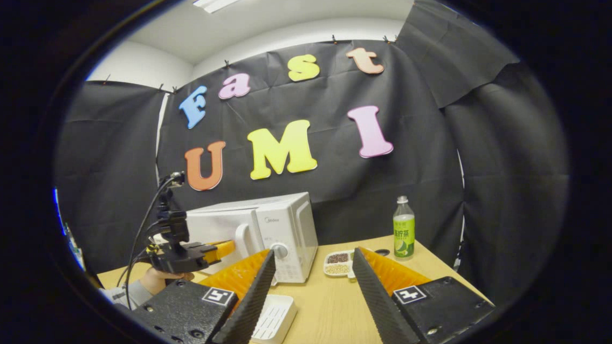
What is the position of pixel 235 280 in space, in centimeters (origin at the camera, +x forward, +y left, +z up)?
(8.5, 4.7, -8.0)

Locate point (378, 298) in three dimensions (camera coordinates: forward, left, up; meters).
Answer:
(0.064, -0.041, -0.079)

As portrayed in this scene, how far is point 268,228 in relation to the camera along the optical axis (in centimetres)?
38.2

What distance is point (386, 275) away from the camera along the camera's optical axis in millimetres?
85

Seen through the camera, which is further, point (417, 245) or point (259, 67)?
point (259, 67)

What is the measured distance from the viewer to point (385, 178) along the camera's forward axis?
0.709 metres

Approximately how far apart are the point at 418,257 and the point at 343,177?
494mm

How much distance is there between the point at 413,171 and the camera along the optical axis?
0.672m

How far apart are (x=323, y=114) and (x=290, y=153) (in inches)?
11.22

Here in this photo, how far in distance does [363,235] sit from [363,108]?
0.694 meters

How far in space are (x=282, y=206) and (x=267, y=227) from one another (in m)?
0.069

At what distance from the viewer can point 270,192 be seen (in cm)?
84.1

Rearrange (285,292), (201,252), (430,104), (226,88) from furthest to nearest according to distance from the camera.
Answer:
(226,88), (430,104), (285,292), (201,252)

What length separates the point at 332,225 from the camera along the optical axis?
0.745 m

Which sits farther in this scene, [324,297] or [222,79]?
[222,79]

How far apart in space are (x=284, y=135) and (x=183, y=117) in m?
0.702

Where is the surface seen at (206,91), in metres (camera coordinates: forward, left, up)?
(0.878, 0.652, 0.612)

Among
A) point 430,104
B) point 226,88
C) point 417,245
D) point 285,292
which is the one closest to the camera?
point 285,292

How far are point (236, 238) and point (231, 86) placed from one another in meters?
1.009

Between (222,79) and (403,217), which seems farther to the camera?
(222,79)

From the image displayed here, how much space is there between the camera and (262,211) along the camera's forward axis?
0.386 meters

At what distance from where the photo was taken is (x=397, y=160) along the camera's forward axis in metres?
0.702

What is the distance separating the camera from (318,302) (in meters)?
0.277
